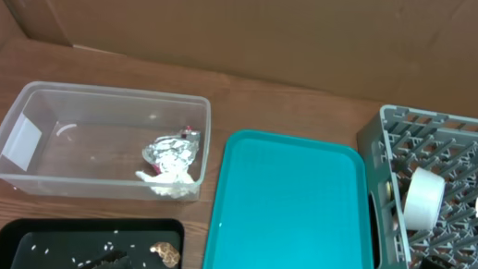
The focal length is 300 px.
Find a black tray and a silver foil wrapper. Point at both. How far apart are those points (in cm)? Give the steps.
Black tray: pixel (74, 238), depth ≈ 49.0 cm
Silver foil wrapper: pixel (170, 153), depth ≈ 53.5 cm
Offset in the image plane ≈ 20.1 cm
Depth offset = 53.5 − 49.0 = 4.5 cm
Distance = √(offset in the image plane² + depth offset²) = √(20.1² + 4.5²) = 20.6 cm
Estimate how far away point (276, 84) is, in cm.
75.0
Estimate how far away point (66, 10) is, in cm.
64.0
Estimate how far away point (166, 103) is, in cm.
55.9
